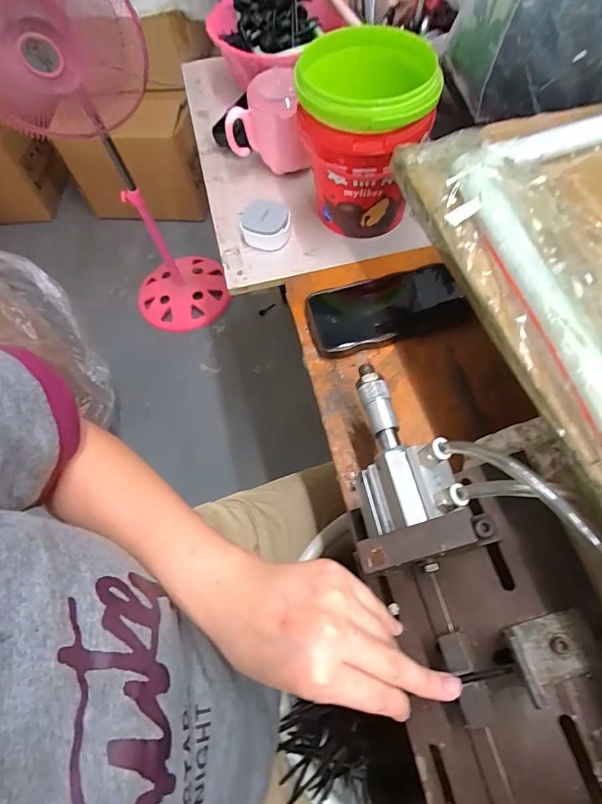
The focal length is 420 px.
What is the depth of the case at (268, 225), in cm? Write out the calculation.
Endpoints: (265, 199), (266, 252)
Real size ≈ 6.3 cm
Size in the image = √((266 - 265)² + (252 - 199)²) = 53 px
Depth = focal length · real size / size in the image = 420 · 6.3 / 53 = 49.9 cm
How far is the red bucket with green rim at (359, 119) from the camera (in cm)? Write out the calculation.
Endpoints: (367, 25), (367, 238)
Real size ≈ 23.0 cm
Size in the image = 238 - 25 = 213 px
Depth = focal length · real size / size in the image = 420 · 23.0 / 213 = 45.4 cm
